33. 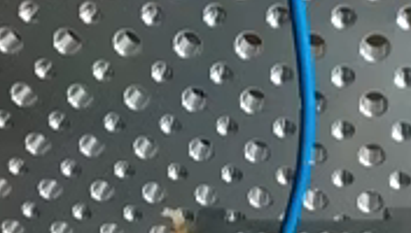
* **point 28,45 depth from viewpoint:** 24.4 centimetres.
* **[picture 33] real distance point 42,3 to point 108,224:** 9.0 centimetres.
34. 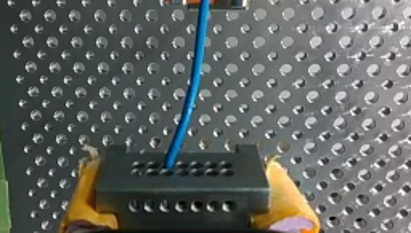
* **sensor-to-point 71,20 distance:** 36.4 centimetres.
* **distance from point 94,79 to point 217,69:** 9.9 centimetres.
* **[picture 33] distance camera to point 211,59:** 23.1 centimetres.
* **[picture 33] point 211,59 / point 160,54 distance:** 1.7 centimetres.
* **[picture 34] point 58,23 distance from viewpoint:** 36.6 centimetres.
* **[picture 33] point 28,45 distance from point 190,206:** 7.9 centimetres.
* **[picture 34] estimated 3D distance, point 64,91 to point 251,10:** 15.9 centimetres.
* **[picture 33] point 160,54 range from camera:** 23.5 centimetres.
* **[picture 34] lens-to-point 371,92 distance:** 35.8 centimetres.
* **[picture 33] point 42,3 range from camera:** 23.5 centimetres.
